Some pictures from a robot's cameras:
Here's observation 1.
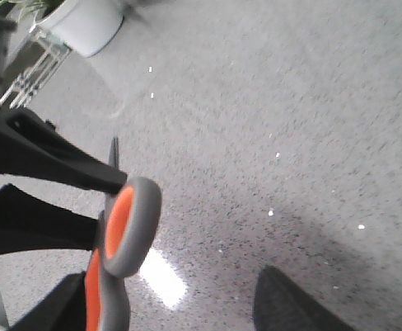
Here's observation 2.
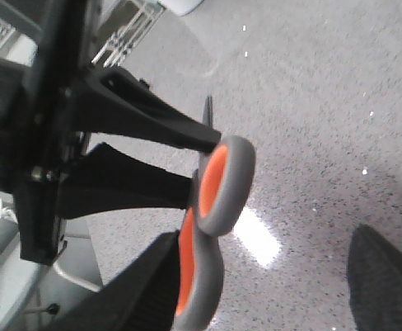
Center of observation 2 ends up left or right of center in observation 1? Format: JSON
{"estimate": "left"}
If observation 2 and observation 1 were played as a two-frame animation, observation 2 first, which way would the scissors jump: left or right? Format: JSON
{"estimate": "left"}
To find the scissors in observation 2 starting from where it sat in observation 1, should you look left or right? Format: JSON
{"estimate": "right"}
